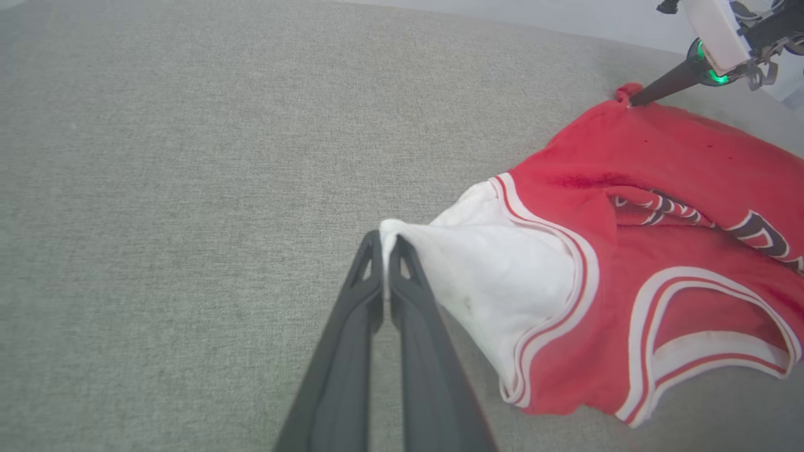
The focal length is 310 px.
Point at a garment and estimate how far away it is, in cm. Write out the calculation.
Location: (635, 256)
Opposite edges: (555, 137), (690, 377)
Size in pixels = √((690 - 555)² + (377 - 137)²) = 275 px
Physical size ≈ 18.3 cm
Distance from the camera = focal length × physical size / size in pixels = 310 × 18.3 / 275 = 20.6 cm
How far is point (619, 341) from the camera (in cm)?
16.9
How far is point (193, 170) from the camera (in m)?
0.189
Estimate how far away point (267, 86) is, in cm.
23.9
